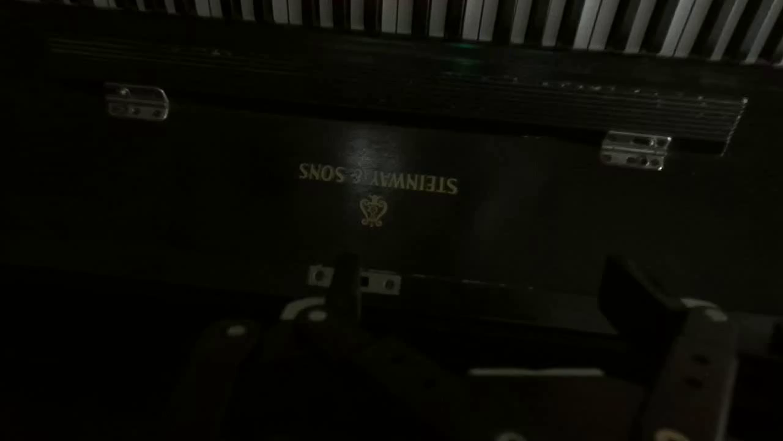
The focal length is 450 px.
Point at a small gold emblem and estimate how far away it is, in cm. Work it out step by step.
Position in the image: (374, 211)
Opposite edges: (373, 194), (373, 227)
Span in the image = 227 - 194 = 33 px
Actual span ~ 2.3 cm
Depth = focal length * actual span / span in the image = 450 * 2.3 / 33 = 31.4 cm
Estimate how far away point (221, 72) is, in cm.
31.5
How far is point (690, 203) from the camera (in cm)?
30.0
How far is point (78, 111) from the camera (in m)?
0.34
